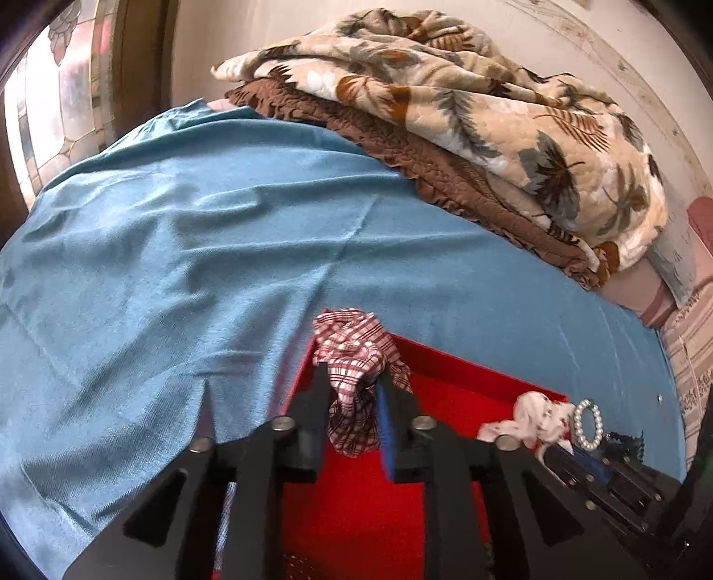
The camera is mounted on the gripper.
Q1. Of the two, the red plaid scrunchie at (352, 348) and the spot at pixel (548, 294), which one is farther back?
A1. spot at pixel (548, 294)

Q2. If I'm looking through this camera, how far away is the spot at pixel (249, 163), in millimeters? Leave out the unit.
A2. 319

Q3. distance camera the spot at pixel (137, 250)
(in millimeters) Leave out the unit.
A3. 188

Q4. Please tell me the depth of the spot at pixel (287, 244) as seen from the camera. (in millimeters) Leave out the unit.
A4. 238

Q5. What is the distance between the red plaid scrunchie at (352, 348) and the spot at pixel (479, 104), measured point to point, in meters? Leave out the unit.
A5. 0.41

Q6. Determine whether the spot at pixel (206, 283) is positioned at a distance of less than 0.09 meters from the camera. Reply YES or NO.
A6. NO.

